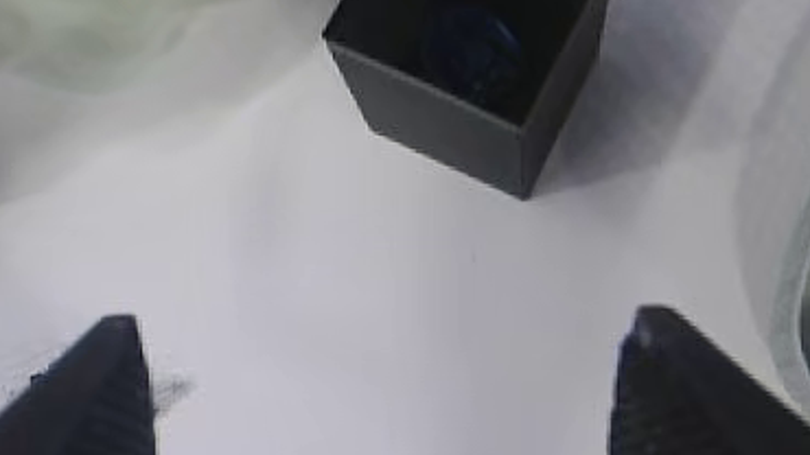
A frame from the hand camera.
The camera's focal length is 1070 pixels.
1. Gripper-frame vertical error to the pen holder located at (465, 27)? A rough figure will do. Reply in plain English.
The TCP, moving up or down in the end effector's frame to center on the pen holder located at (465, 27), needs to go 0.07 meters down.
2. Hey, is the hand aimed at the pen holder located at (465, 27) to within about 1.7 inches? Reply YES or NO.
NO.
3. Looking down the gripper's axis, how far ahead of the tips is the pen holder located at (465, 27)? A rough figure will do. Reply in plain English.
Projected onto the approach axis, the distance from the fingertips to the pen holder located at (465, 27) comes to 0.30 meters.
